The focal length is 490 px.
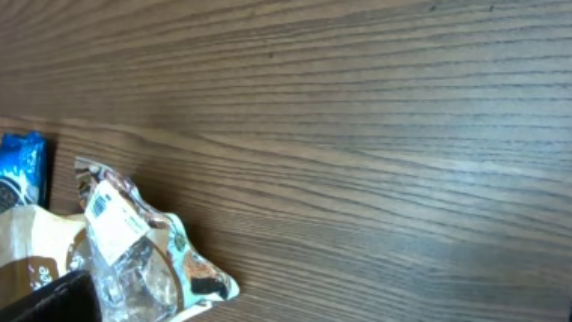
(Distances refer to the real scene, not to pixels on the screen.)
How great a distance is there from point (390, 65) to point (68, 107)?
1.002ft

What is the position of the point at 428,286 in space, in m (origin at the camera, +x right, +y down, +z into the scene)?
(0.095, 0.083, 0.322)

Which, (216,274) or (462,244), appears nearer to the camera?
(462,244)

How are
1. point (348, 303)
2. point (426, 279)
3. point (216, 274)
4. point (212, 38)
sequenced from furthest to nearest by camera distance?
point (212, 38)
point (216, 274)
point (348, 303)
point (426, 279)

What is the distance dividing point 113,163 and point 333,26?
0.744ft

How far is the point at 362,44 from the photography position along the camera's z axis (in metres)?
0.351

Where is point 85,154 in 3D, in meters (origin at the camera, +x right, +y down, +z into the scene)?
(-0.179, -0.007, 0.457)

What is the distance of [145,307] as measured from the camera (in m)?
0.379

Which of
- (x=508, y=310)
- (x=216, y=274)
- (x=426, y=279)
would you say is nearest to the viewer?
(x=508, y=310)

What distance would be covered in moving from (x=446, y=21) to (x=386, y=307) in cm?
20.0

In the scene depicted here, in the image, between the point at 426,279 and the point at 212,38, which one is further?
the point at 212,38

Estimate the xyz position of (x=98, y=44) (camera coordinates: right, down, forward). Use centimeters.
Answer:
(-17.2, -10.9, 46.0)

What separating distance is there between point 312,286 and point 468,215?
0.398 feet

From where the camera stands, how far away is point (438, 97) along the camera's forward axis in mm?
325

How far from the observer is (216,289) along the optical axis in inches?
14.65

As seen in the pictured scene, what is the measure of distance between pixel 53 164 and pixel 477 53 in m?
0.384

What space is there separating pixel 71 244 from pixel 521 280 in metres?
0.328

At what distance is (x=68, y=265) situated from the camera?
0.402 meters

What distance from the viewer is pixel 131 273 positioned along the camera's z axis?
375 mm

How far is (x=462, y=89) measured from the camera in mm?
318

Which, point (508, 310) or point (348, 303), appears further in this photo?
point (348, 303)

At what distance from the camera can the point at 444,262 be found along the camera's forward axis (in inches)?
12.51

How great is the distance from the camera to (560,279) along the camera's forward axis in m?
0.288
